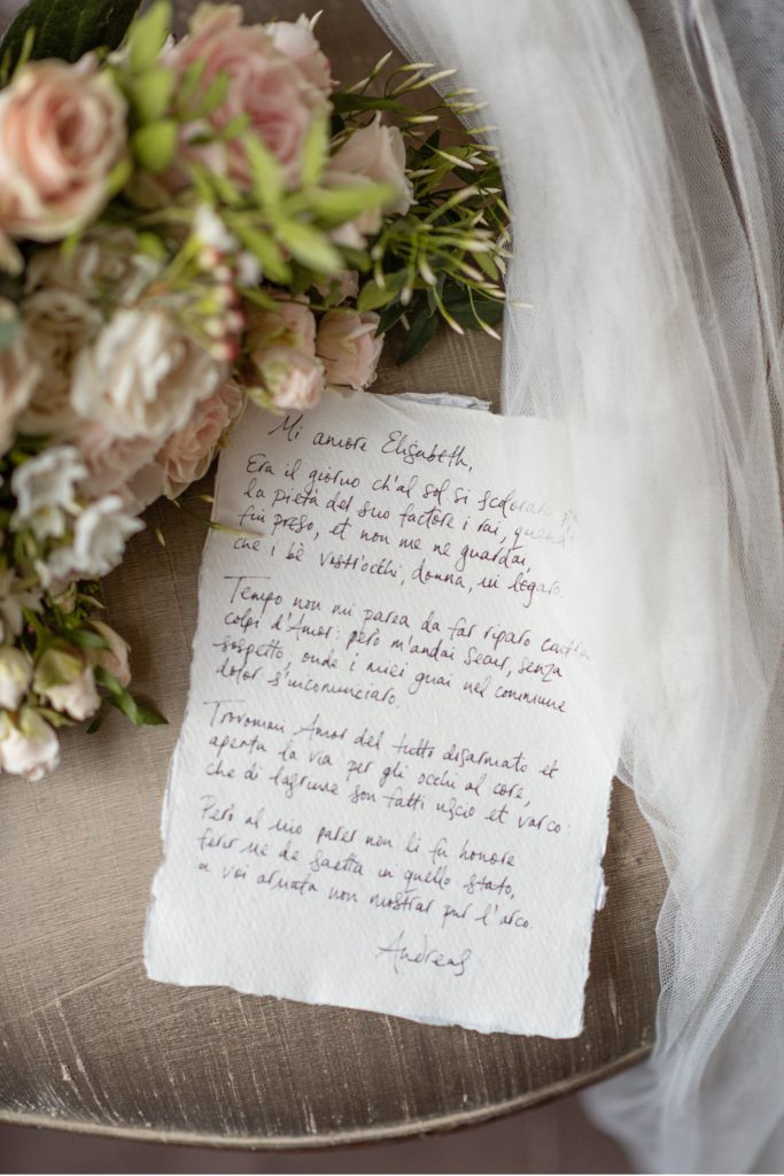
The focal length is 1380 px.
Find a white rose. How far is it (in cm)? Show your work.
Position in the image: (142, 376)
Opposite edges: (71, 387), (222, 364)
Apparent size = √((222 − 71)² + (387 − 364)²) = 153 px
Physical size ≈ 4.3 cm
Distance from the camera = focal length × physical size ÷ apparent size = 1380 × 4.3 ÷ 153 = 38.8 cm
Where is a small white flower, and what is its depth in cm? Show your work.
Position in the image: (47, 490)
Opposite edges: (32, 531), (64, 445)
Apparent size = √((64 − 32)² + (531 − 445)²) = 92 px
Physical size ≈ 2.7 cm
Distance from the camera = focal length × physical size ÷ apparent size = 1380 × 2.7 ÷ 92 = 40.5 cm
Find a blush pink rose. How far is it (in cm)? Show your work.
Position in the image: (199, 439)
Opposite edges: (165, 492), (237, 385)
Apparent size = √((237 − 165)² + (492 − 385)²) = 129 px
Physical size ≈ 4.3 cm
Distance from the camera = focal length × physical size ÷ apparent size = 1380 × 4.3 ÷ 129 = 46.0 cm
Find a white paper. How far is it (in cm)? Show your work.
Position in the image: (389, 724)
Opposite edges: (385, 1011), (394, 403)
Apparent size = √((394 − 385)² + (1011 − 403)²) = 608 px
Physical size ≈ 21.8 cm
Distance from the camera = focal length × physical size ÷ apparent size = 1380 × 21.8 ÷ 608 = 49.5 cm
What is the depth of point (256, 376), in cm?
45.1
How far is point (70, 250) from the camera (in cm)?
38.5
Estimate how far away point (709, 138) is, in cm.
48.8
